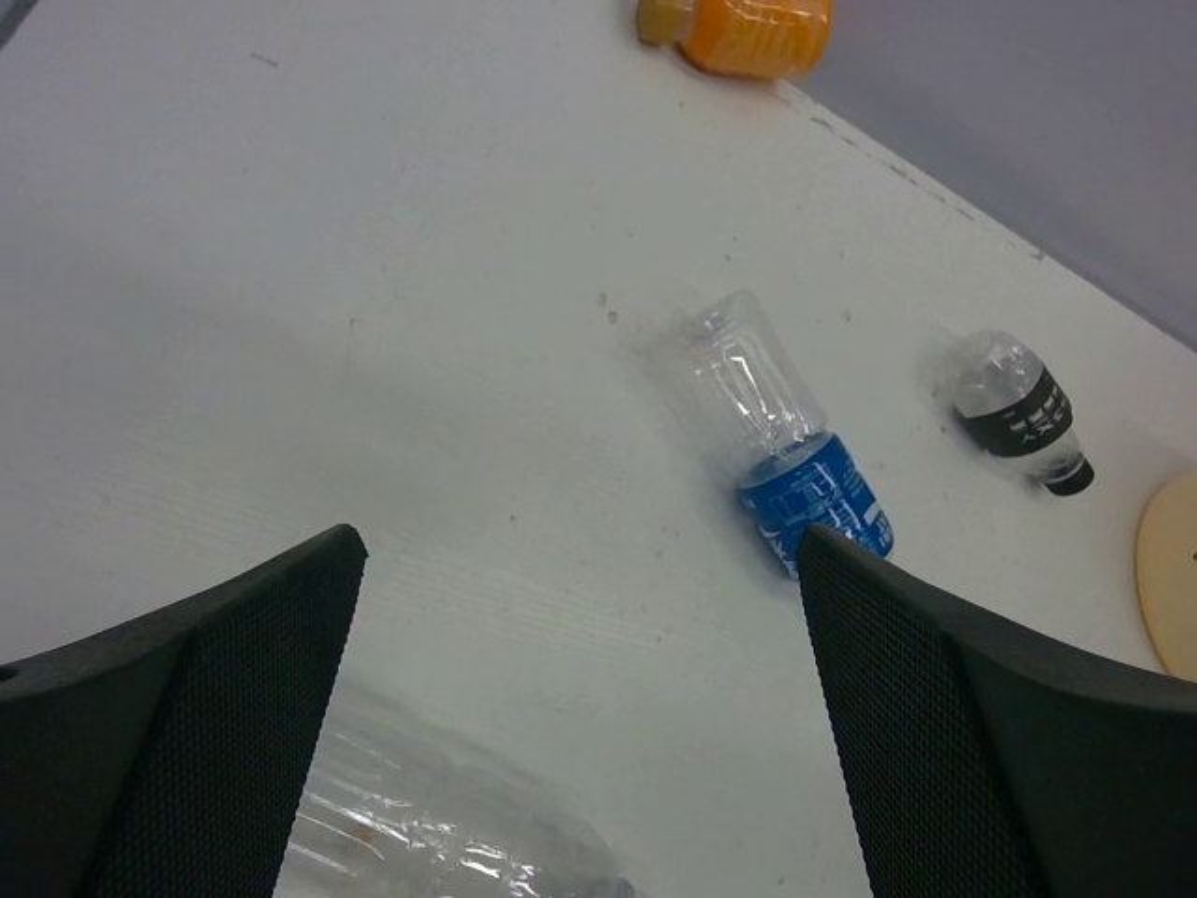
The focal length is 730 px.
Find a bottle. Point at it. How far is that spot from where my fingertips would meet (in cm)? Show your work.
Where the fingertips would meet: at (569, 575), depth ~ 14.8 cm
Bottle: at (745, 38), depth ~ 45.7 cm
Forward = object depth - fingertip depth = 45.7 - 14.8 = 30.9 cm
Right of the fingertips ~ 9.3 cm
Down from the fingertips ~ -28.7 cm
Distance = sqrt(forward**2 + right**2 + down**2) = sqrt(30.9**2 + 9.3**2 + (-28.7)**2) = 43.2 cm
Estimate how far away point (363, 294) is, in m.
0.361
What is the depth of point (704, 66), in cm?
48.1
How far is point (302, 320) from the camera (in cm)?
34.6
